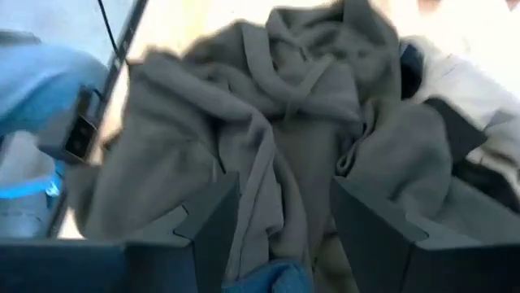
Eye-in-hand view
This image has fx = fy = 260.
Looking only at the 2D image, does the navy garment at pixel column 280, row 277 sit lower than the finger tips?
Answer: Yes.
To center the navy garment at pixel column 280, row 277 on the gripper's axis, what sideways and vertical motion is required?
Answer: 0.5 cm right, 10.3 cm down.
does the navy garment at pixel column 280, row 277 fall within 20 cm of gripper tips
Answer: Yes.
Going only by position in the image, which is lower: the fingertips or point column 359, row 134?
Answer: The fingertips.
